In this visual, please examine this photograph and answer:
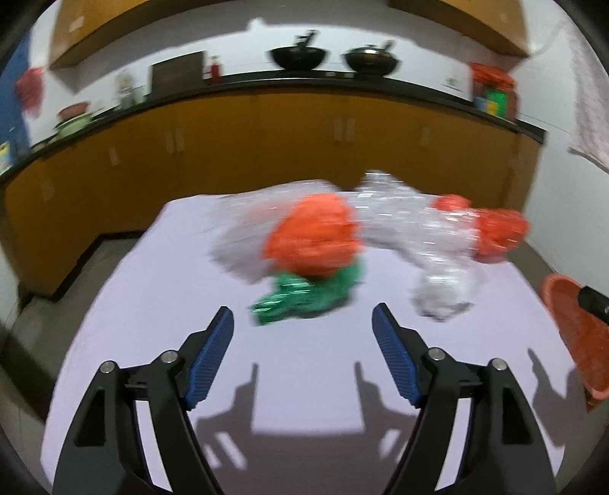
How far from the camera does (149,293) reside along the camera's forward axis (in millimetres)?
221

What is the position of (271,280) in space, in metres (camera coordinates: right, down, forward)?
(-0.035, 0.036, 0.251)

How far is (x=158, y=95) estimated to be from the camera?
3.492ft

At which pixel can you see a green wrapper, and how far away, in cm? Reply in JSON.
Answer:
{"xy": [308, 290], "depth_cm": 19.6}

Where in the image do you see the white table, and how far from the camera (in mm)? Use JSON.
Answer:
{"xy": [296, 385], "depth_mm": 157}

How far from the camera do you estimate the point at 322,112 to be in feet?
2.857

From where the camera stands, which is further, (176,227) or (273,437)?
(176,227)

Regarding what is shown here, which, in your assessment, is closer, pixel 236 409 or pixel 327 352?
pixel 236 409

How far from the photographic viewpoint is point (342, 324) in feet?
0.674

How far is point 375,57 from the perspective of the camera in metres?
0.831

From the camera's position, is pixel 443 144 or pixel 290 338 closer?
pixel 290 338

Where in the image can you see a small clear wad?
(441,292)

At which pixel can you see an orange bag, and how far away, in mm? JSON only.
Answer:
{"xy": [312, 236], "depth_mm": 171}

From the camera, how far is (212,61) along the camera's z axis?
3.338 ft

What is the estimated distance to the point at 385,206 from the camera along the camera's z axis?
0.272 meters

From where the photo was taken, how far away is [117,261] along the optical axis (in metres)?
1.025

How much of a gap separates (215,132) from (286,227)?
920 millimetres

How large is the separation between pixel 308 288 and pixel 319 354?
57 mm

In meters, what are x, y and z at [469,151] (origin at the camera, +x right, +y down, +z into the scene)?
(0.895, -0.521, 0.961)

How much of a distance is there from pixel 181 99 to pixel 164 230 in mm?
821

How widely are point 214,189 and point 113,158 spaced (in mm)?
622
